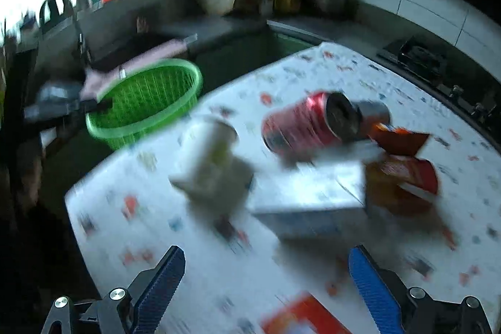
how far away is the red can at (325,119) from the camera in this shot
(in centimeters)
20.3 cm
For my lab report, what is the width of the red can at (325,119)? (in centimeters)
5.2 cm
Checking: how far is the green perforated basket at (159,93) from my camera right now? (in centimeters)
50.6 cm
